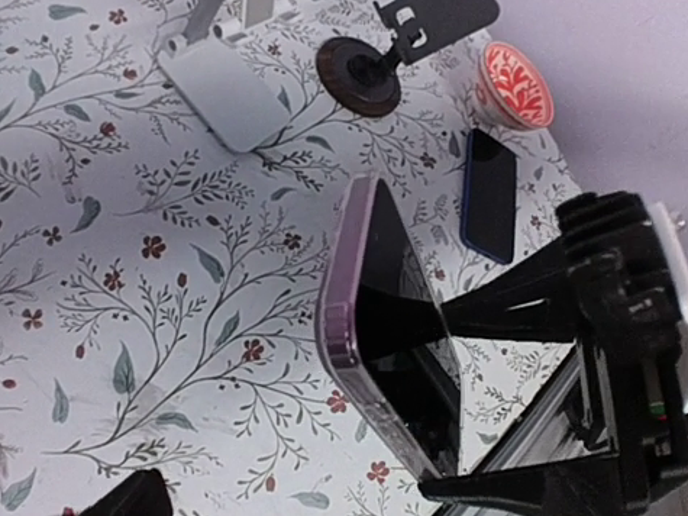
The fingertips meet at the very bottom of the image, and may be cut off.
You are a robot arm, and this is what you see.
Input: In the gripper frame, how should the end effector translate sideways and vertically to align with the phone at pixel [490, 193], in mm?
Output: right by 142, down by 73
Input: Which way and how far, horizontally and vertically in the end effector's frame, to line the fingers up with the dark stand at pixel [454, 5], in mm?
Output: right by 87, up by 113
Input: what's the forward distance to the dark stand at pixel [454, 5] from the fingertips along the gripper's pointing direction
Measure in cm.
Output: 37.7
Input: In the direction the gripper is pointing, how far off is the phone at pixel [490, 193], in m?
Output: 0.414
